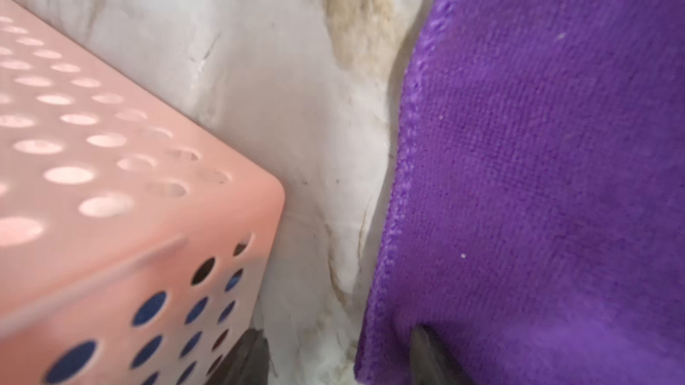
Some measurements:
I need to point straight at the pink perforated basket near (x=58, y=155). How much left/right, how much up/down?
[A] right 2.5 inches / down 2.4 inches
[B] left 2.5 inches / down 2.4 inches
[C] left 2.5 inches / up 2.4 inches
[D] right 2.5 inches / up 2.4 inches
[C]
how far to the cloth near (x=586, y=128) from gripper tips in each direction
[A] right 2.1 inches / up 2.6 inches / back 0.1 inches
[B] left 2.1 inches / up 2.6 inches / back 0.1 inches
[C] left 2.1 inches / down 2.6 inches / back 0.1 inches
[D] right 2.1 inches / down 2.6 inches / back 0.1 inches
[A]
